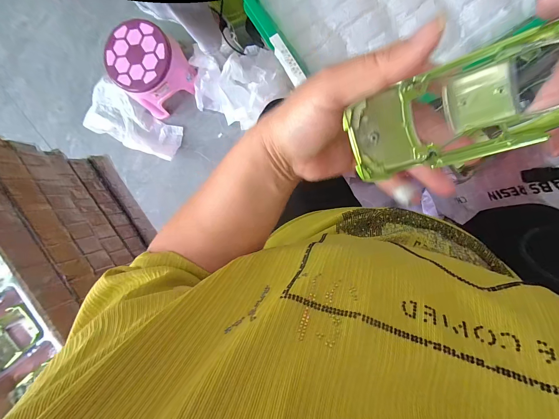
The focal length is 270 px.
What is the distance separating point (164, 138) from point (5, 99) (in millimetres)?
662

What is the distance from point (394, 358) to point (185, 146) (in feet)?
3.410

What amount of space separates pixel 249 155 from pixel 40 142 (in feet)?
4.110

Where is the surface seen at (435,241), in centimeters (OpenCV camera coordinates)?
(19.1, 3.9, 32.5)

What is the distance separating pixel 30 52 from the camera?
1.045 m

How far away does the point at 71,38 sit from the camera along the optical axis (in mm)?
1030

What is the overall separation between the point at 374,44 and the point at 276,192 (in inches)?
15.42

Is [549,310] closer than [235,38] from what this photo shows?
Yes

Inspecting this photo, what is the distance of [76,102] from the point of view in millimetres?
1030

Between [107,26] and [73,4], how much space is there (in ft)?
0.461

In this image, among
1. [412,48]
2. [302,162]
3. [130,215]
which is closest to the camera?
[412,48]

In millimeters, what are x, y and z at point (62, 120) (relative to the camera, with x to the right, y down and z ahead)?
(-834, -343, 1023)

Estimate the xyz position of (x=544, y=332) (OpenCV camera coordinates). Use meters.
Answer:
(0.151, 0.070, 0.152)

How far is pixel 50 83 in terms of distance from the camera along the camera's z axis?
1.057 metres

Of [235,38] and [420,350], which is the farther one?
[235,38]

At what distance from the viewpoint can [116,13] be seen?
3.289 feet

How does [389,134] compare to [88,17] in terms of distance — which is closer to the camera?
[389,134]

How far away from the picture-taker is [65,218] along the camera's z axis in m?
0.434

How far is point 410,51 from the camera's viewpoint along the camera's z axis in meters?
0.129

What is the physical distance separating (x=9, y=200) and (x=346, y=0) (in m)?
0.603

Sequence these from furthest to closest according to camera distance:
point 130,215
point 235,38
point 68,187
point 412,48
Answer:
point 235,38
point 130,215
point 68,187
point 412,48

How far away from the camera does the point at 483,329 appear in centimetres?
15.9

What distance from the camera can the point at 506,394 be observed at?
136 millimetres
